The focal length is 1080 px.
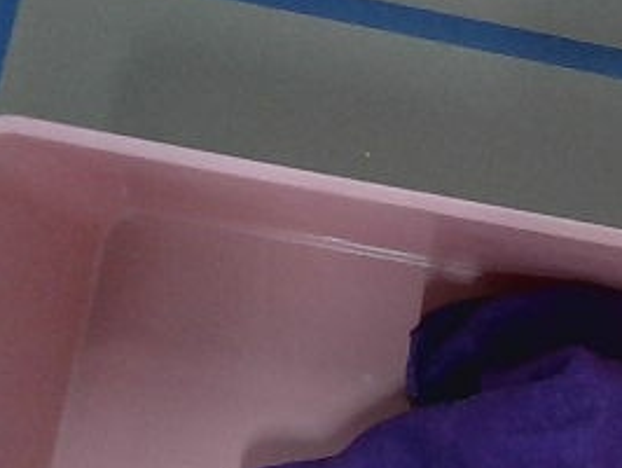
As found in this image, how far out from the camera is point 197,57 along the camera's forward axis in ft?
1.206

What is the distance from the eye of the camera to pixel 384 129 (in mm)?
360

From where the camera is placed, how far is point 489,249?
0.982 ft

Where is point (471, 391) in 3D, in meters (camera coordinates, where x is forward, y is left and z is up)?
(0.330, -0.049, -0.048)

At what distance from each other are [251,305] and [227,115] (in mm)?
63

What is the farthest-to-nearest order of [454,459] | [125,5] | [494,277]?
[125,5], [494,277], [454,459]

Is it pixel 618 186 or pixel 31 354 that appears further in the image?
pixel 618 186

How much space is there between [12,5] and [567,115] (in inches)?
7.40

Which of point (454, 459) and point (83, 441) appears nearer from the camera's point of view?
point (454, 459)

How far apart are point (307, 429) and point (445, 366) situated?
0.050 metres

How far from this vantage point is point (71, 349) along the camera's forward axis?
1.164 feet

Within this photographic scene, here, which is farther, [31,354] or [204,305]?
[204,305]

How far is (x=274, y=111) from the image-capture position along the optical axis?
36.4cm

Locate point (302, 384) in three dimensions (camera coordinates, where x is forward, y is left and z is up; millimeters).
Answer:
(353, 2, -48)

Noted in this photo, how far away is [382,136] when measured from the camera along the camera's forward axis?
0.360m

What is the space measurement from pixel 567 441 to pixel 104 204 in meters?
0.156

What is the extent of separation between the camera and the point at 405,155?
359 millimetres

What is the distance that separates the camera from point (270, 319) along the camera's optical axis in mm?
355

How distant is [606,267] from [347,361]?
0.323 feet

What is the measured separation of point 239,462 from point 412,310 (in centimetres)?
7.2

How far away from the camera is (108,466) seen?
0.356 m

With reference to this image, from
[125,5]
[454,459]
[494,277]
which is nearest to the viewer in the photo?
[454,459]

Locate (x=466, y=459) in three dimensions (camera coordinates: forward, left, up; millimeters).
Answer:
(307, -44, -64)
